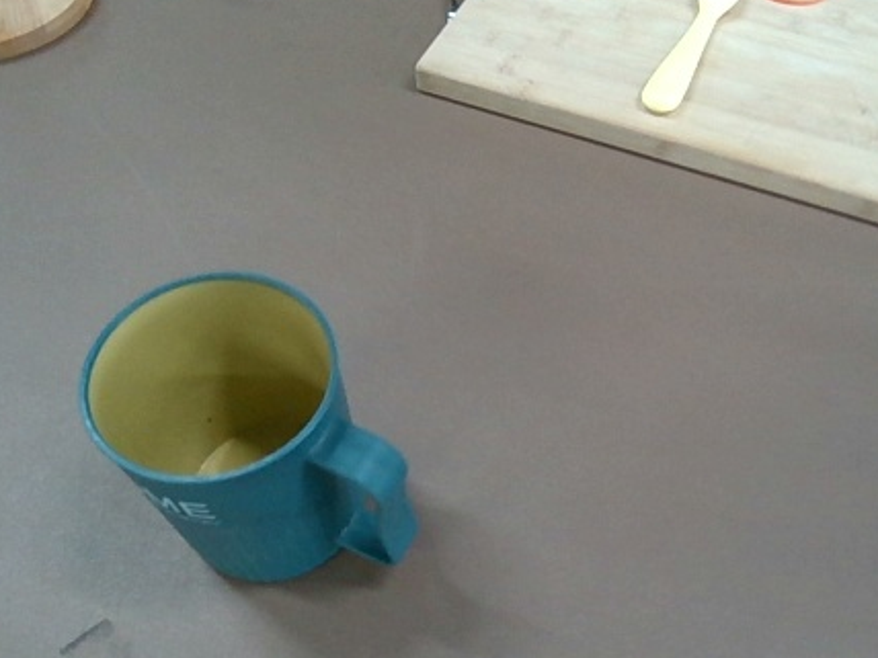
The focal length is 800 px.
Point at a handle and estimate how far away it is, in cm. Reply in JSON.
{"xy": [380, 529], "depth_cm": 27.9}
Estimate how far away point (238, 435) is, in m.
0.347
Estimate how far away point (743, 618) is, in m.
0.320
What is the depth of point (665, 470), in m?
0.354
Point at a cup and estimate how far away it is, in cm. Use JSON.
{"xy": [212, 382], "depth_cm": 31.6}
